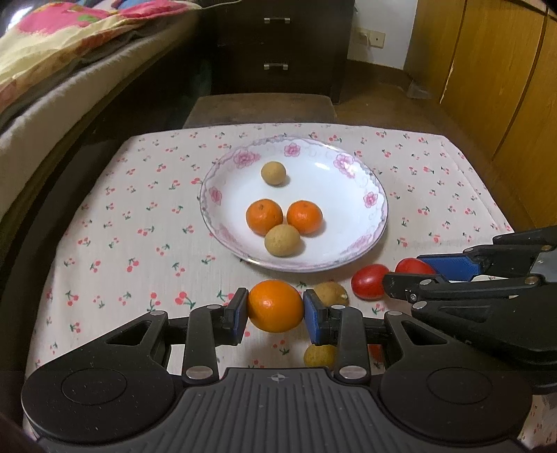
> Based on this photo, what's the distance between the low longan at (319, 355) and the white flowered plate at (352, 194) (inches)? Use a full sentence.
A string stretched from the low longan at (319, 355) to the white flowered plate at (352, 194) would measure 7.0 inches.
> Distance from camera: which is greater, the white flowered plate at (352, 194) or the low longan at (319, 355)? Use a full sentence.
Of the white flowered plate at (352, 194) and the low longan at (319, 355), the more remote from the camera is the white flowered plate.
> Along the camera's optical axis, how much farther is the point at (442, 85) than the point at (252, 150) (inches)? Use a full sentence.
Depth-wise, the point at (442, 85) exceeds the point at (252, 150) by 21.2 inches.
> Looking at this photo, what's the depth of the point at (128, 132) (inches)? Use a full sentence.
The point at (128, 132) has a depth from the camera of 15.4 inches.
